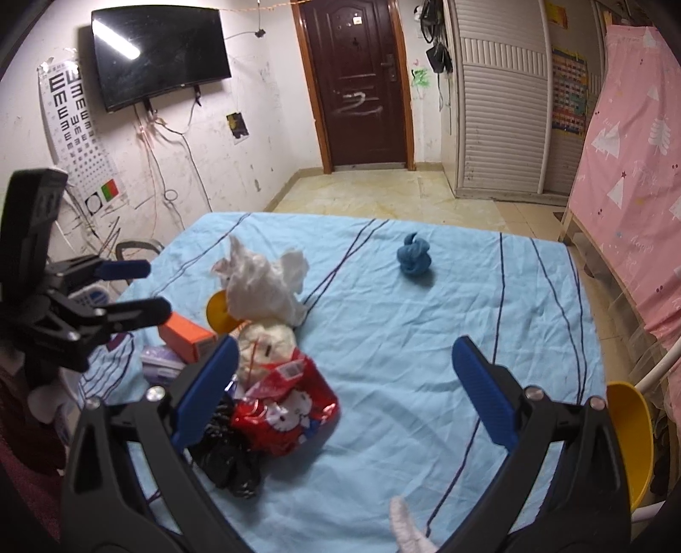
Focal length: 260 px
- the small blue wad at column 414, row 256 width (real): 3.1 centimetres
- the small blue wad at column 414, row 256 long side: 4.3 centimetres
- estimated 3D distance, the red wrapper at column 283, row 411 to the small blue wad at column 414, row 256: 17.1 centimetres
